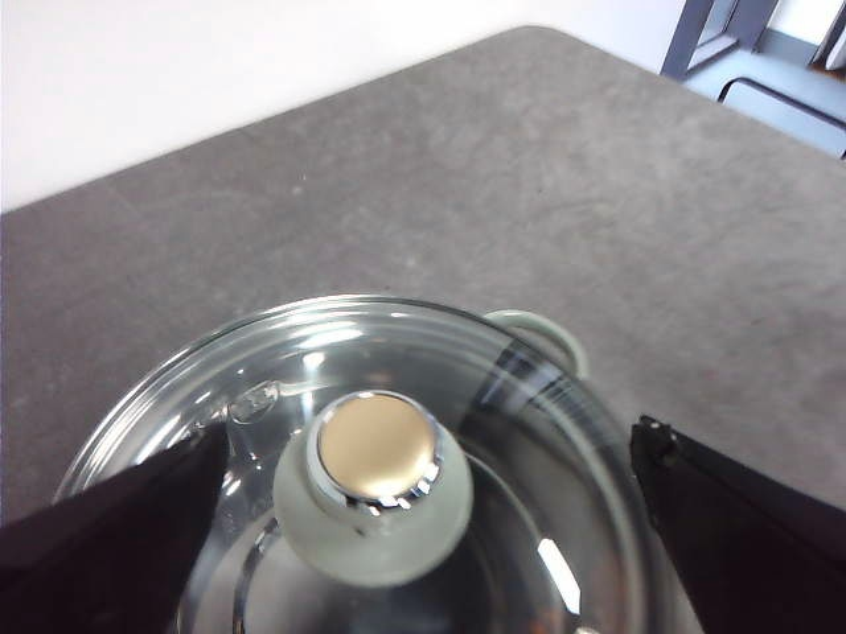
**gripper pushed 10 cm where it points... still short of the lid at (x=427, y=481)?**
no

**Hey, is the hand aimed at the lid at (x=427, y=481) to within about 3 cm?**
no

